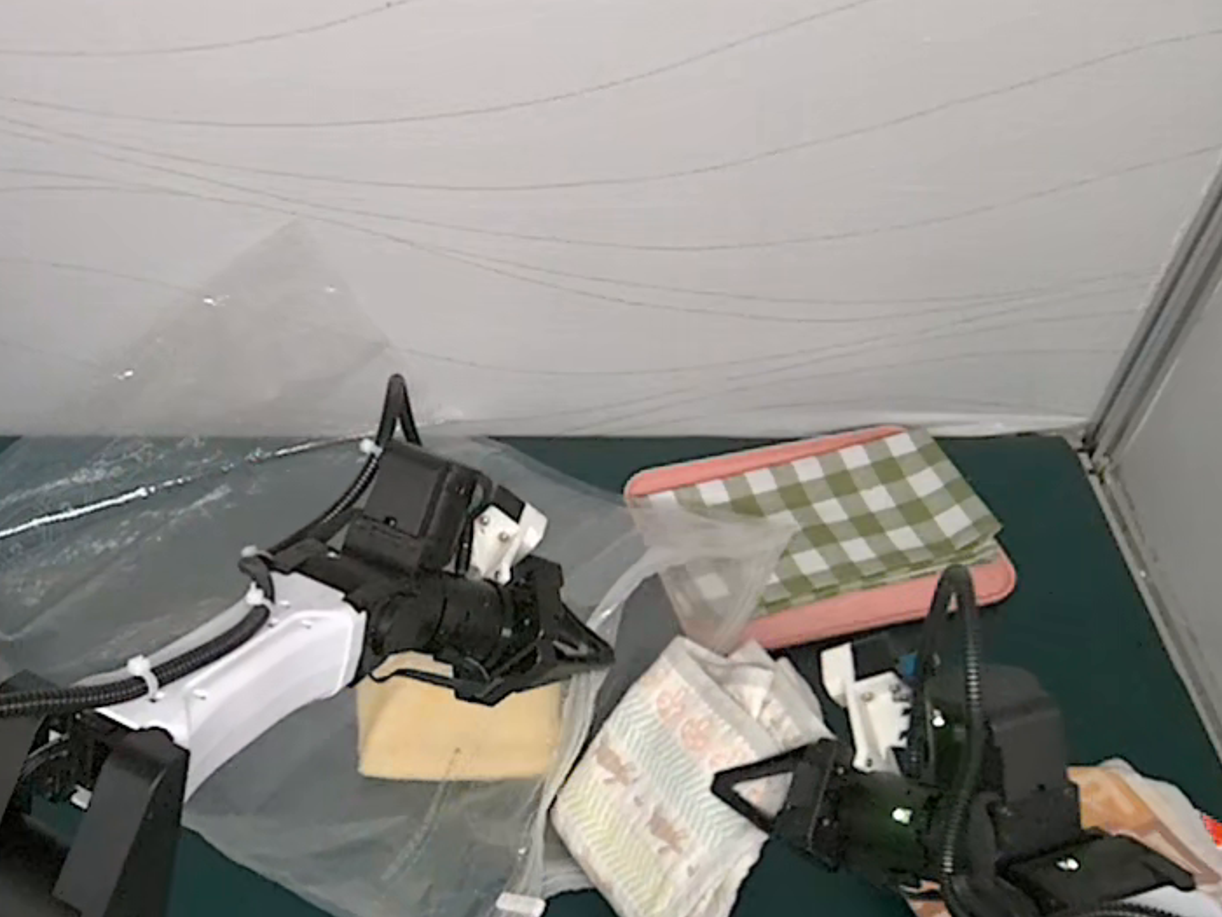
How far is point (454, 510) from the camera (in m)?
0.793
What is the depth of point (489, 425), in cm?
125.7
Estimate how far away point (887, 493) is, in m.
1.190
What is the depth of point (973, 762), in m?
0.664
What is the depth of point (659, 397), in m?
1.241
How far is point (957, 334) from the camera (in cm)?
120.1
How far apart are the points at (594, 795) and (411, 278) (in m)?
0.493
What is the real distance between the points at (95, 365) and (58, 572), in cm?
20.5
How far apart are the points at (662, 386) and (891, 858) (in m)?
0.602
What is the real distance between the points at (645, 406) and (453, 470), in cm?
51.1
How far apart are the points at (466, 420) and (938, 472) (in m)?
0.446
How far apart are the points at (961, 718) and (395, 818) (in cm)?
40.7
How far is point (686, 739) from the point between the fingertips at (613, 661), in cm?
7.4
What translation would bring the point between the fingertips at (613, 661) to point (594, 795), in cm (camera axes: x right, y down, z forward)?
-1.2, 9.8, 1.7
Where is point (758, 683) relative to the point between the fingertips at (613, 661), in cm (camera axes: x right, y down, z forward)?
9.3, 1.2, -3.7
